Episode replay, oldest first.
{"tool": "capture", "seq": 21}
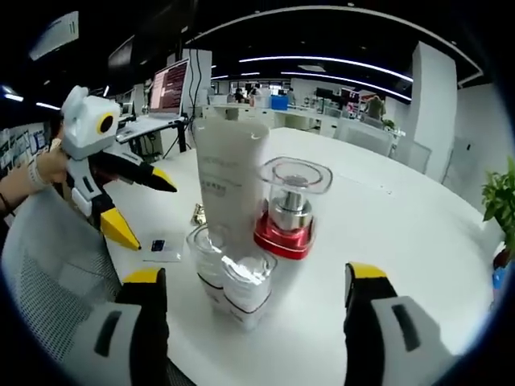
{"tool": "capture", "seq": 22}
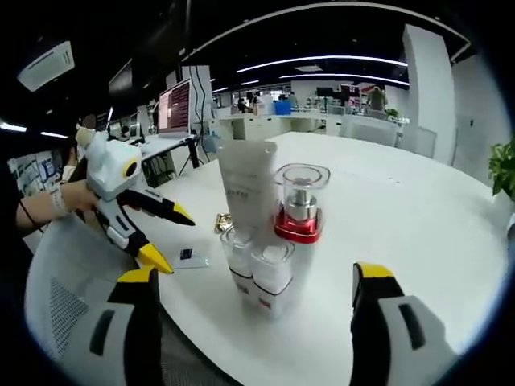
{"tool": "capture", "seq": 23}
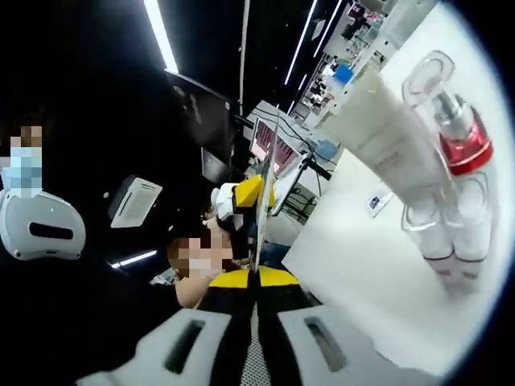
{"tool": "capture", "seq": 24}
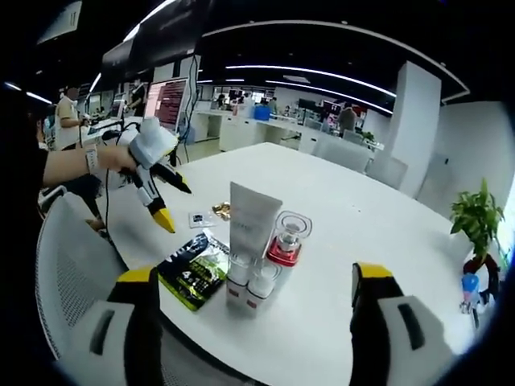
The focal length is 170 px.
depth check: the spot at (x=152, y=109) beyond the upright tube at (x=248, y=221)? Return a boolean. True
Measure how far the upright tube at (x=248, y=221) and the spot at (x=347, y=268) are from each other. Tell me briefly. roughly 28.2 centimeters
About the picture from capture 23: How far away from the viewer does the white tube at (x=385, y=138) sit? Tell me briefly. Approximately 6.9 centimeters.
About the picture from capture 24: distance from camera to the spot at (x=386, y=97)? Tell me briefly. It's roughly 328.4 centimeters from the lens.
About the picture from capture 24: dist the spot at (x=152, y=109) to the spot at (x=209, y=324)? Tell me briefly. I'd say 84.7 centimeters.
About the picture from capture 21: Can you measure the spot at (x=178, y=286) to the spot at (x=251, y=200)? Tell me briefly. Somewhere around 16.7 centimeters.
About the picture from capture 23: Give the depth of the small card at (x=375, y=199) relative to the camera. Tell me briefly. About 26.7 centimeters.
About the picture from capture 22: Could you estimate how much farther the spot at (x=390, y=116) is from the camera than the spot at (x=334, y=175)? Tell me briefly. by 235.6 centimeters
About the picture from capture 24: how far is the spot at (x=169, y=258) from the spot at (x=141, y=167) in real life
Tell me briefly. Best guess: 17.7 centimeters.
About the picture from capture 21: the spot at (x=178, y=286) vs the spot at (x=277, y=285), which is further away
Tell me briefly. Farther: the spot at (x=178, y=286)
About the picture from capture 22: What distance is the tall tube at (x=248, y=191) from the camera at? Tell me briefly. Close to 13.7 centimeters.
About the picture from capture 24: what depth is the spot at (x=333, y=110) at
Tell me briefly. 401.6 centimeters or so.
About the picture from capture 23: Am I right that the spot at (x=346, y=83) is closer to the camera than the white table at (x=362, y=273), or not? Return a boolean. False
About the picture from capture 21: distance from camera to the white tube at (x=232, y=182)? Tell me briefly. Maybe 10.4 centimeters.
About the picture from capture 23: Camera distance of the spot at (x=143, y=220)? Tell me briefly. About 278.8 centimeters from the camera.
